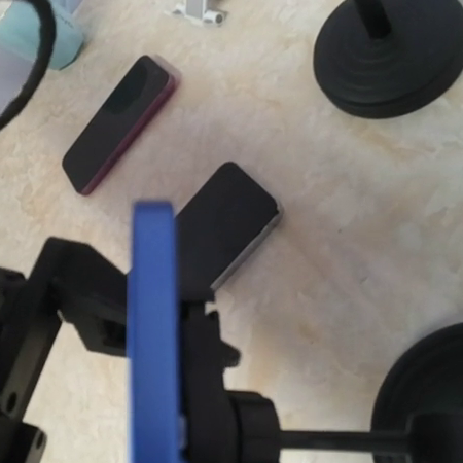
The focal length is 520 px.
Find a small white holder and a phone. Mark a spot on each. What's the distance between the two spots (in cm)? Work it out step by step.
Small white holder: at (213, 18), depth ≈ 45.8 cm
Phone: at (146, 86), depth ≈ 48.9 cm
Offset in the image plane ≈ 8.5 cm
Depth offset = 48.9 - 45.8 = 3.1 cm
Total distance = √(offset in the image plane² + depth offset²) = √(8.5² + 3.1²) = 9.0 cm
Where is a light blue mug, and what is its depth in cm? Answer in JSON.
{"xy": [9, 23], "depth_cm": 54.4}
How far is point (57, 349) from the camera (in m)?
0.466
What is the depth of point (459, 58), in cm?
29.0
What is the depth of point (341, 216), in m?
0.325
